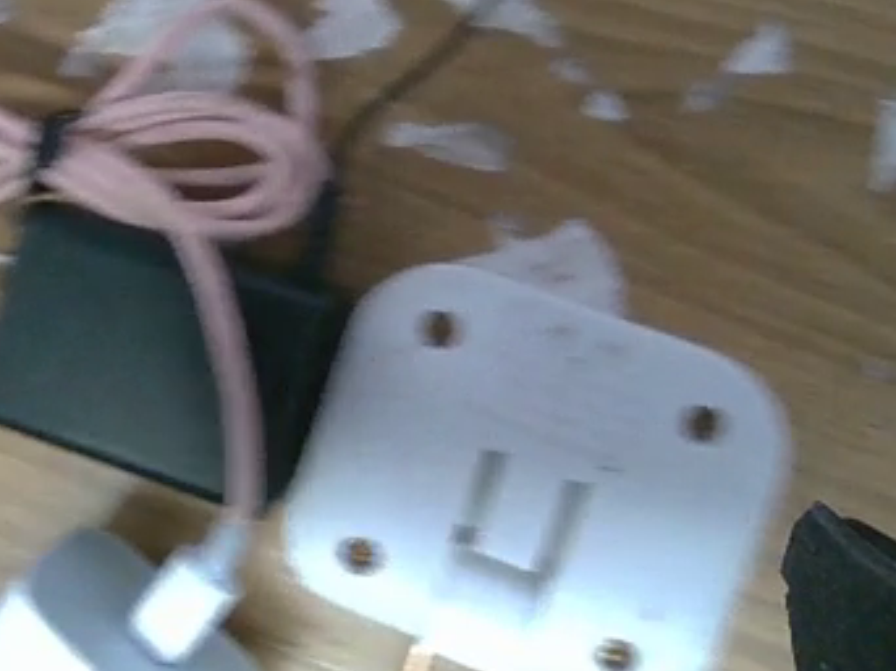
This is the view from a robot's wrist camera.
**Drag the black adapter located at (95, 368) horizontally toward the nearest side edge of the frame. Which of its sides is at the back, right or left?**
Right

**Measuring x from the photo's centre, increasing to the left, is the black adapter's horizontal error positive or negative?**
Positive

